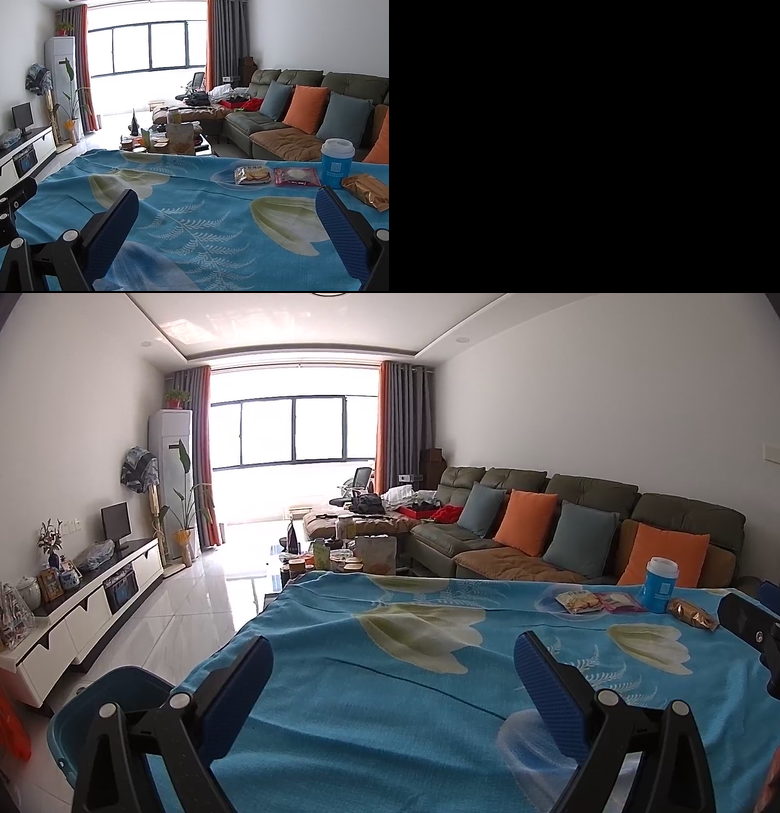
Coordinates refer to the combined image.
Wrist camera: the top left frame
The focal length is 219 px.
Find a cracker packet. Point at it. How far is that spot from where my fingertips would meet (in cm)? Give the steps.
Where the fingertips would meet: pixel (227, 190), depth ≈ 12.9 cm
Cracker packet: pixel (252, 175), depth ≈ 37.5 cm
Forward = object depth - fingertip depth = 37.5 - 12.9 = 24.6 cm
Right of the fingertips ≈ 4.5 cm
Down from the fingertips ≈ 4.4 cm
Straight-line distance = √(forward² + right² + down²) = √(24.6² + 4.5² + 4.4²) = 25.4 cm
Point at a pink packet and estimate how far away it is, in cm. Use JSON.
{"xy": [296, 177], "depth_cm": 37.1}
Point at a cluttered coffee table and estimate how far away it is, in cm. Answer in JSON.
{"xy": [165, 141], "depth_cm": 115.6}
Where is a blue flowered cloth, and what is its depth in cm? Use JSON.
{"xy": [224, 257], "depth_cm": 21.2}
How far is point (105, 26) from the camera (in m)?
4.06
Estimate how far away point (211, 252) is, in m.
0.22
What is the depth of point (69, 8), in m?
2.69
